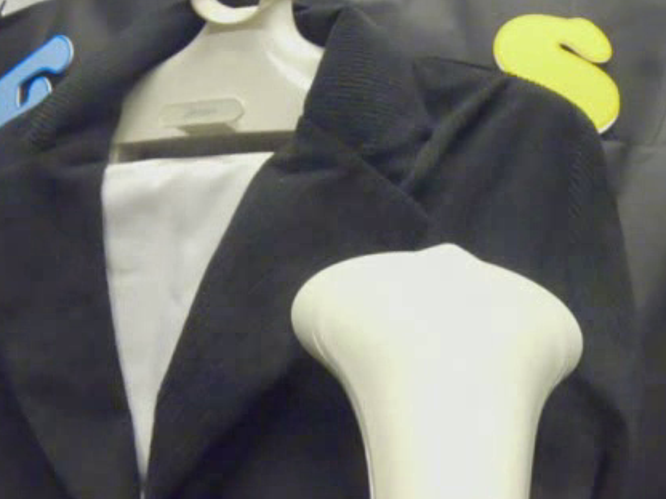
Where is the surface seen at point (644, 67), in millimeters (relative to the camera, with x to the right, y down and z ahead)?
(437, -341, 650)

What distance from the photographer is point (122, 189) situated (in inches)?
9.65

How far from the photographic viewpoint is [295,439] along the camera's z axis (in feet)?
0.67

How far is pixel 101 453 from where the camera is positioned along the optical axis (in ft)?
0.67

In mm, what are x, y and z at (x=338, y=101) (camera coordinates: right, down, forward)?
(0, -78, 235)

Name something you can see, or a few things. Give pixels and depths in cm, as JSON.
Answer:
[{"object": "hanging dark jacket", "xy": [312, 384], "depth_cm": 20.5}]

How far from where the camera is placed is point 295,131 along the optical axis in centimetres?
23.3

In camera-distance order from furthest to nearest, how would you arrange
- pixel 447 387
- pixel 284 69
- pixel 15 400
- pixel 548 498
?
pixel 284 69 → pixel 15 400 → pixel 548 498 → pixel 447 387

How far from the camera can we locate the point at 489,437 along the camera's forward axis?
11.1 centimetres

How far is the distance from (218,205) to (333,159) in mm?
55

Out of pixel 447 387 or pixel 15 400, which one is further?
pixel 15 400

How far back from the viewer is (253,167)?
0.764 ft

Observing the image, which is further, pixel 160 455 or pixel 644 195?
pixel 644 195

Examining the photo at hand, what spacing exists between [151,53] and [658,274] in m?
0.65

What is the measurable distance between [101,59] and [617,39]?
71.9 cm

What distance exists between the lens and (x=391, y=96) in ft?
0.79

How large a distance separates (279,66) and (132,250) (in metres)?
0.13

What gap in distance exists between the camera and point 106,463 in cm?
20.2
